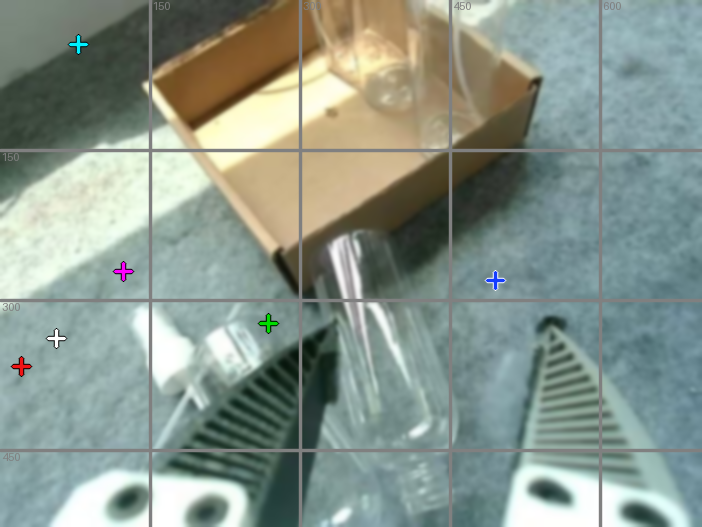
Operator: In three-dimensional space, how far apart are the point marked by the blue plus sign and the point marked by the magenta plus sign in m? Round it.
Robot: Close to 0.19 meters.
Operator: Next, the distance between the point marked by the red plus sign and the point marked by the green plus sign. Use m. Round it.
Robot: The distance is about 0.13 meters.
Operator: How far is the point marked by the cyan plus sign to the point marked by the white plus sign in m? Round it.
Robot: That's roughly 0.24 meters.
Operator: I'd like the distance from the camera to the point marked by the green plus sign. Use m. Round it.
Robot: It's 0.24 meters away.
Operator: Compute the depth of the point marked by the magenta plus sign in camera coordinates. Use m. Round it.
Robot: About 0.27 meters from the camera.
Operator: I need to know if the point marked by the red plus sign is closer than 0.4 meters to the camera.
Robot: Yes.
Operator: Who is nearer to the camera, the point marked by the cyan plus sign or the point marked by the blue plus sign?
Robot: Looks like the point marked by the blue plus sign.
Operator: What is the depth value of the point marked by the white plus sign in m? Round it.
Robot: 0.26 meters or so.
